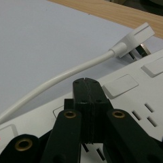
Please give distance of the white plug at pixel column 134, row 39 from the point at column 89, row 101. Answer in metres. Best guess: 0.101 metres.
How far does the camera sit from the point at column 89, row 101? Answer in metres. I'd estimate 0.079 metres.
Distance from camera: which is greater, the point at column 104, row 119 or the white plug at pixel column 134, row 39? The more distant is the white plug at pixel column 134, row 39.
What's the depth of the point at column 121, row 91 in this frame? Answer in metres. About 0.121 metres.
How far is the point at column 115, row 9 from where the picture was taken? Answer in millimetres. Around 286 millimetres.
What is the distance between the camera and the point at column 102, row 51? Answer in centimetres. 18.9 centimetres.
